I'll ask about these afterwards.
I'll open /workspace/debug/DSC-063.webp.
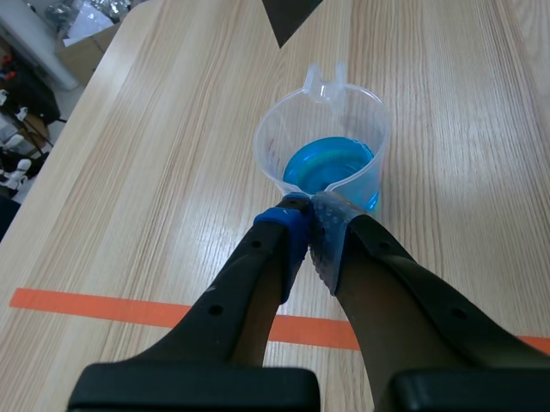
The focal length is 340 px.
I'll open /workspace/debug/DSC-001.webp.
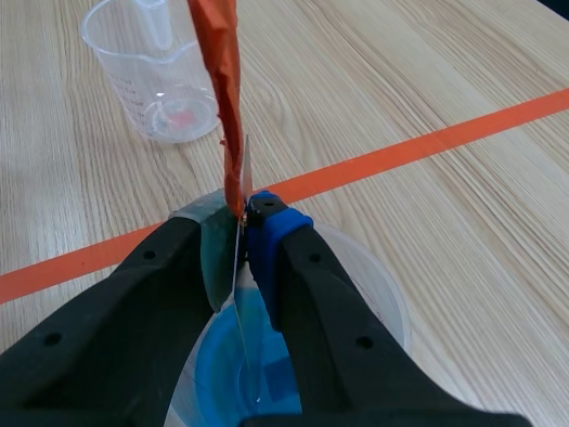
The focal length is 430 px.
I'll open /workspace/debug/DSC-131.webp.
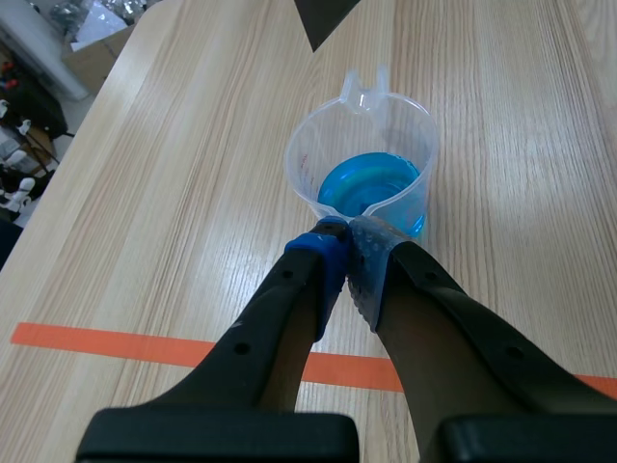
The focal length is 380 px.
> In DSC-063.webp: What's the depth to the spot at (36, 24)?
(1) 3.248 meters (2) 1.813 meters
2
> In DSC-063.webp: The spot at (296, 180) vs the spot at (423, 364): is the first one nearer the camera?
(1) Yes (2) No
2
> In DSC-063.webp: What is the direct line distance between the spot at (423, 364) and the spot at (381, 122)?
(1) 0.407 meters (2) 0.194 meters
2
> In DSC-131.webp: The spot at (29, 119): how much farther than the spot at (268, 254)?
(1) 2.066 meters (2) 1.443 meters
2
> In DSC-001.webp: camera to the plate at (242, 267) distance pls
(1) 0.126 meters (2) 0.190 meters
1
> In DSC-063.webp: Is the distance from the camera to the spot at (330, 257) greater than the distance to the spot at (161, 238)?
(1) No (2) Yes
1
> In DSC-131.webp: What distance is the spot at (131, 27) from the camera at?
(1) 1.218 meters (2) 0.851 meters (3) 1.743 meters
3
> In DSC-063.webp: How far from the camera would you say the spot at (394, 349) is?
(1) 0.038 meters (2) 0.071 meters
2
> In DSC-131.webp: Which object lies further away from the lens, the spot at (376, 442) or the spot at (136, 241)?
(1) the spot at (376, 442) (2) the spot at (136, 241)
2
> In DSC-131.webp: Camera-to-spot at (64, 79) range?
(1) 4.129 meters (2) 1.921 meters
2
